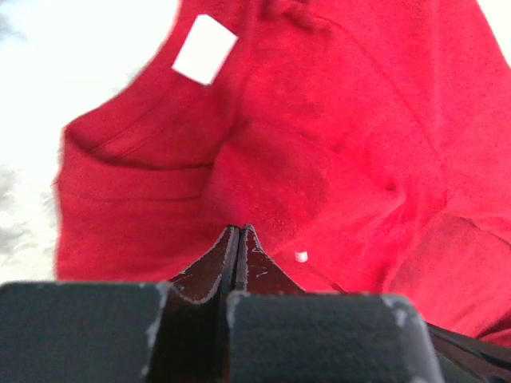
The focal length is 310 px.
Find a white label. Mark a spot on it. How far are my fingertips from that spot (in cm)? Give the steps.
Where the fingertips would meet: pixel (241, 230), depth ≈ 14.9 cm
White label: pixel (205, 48), depth ≈ 14.5 cm
Ahead = object depth - fingertip depth = 14.5 - 14.9 = -0.4 cm
Right of the fingertips ≈ -1.7 cm
Down from the fingertips ≈ -8.5 cm
Total distance = √(ahead² + right² + down²) = √((-0.4)² + (-1.7)² + (-8.5)²) = 8.7 cm
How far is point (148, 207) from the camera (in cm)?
17.4
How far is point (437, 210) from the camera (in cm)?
26.3
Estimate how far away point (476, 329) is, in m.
0.450
